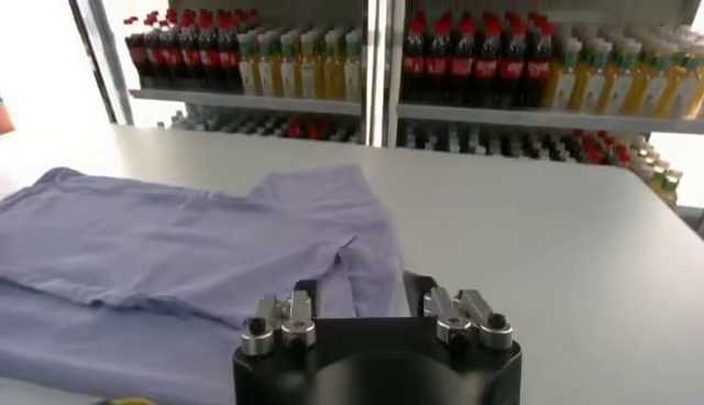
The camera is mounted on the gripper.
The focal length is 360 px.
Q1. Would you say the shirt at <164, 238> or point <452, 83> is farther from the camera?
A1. Point <452, 83>.

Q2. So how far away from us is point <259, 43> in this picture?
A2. 119.7 centimeters.

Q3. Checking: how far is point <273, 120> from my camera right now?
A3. 145.1 centimeters.

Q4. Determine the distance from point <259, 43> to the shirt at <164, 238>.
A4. 97.1 centimeters.

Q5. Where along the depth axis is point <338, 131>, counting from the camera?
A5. 134.5 centimeters.

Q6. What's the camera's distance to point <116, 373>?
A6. 27.9 centimeters.

